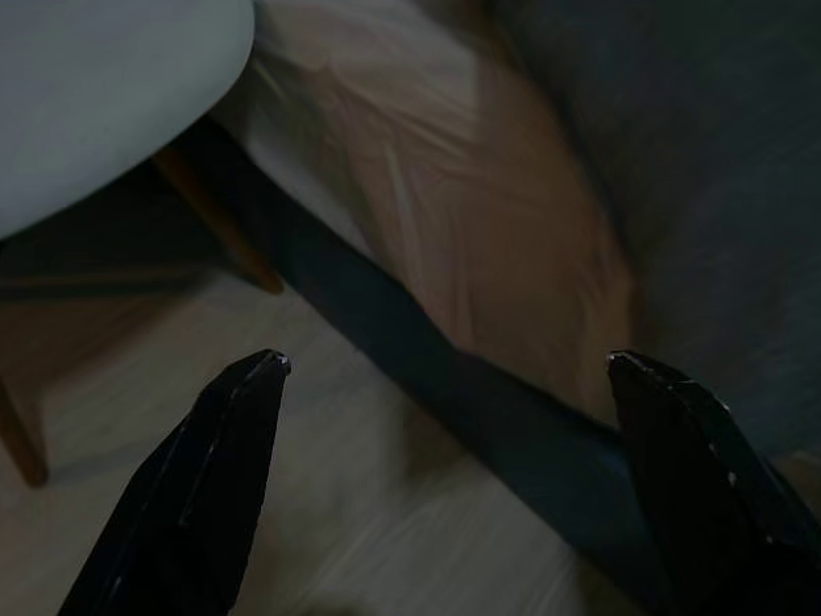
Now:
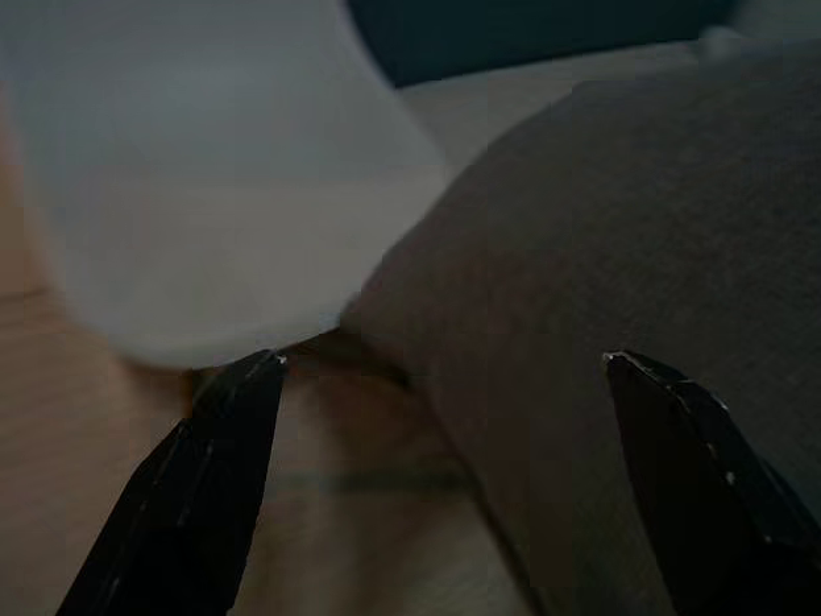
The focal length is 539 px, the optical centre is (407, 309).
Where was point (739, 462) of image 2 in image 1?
on the gripper
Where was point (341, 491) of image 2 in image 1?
hidden
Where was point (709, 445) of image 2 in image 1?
on the gripper
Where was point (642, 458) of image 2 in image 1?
on the gripper
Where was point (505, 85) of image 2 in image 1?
out of view
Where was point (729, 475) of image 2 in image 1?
on the gripper
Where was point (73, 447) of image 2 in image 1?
out of view
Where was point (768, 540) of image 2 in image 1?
on the gripper
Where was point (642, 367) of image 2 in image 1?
on the gripper
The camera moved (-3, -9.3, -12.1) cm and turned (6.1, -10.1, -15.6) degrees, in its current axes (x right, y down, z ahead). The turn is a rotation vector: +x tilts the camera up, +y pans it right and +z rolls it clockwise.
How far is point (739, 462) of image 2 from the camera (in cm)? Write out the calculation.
Match in image 1: it moves with the camera, so can't triangulate
Depth by eye: about 7.5 cm
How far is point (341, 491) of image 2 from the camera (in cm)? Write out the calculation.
Match in image 1: hidden, so can't triangulate
Depth by eye: about 82.4 cm
